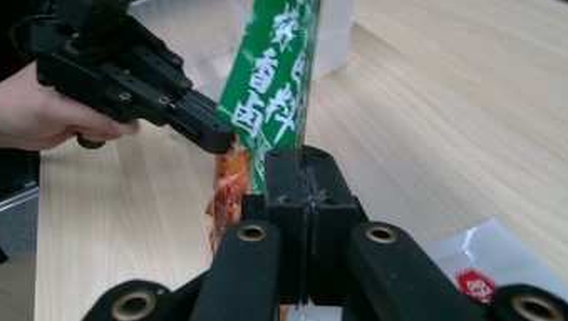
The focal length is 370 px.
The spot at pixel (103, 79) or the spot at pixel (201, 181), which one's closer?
spot at pixel (103, 79)

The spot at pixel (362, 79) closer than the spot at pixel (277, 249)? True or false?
False.

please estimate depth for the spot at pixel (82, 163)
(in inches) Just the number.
14.2

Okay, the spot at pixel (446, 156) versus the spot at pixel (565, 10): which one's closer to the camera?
spot at pixel (446, 156)

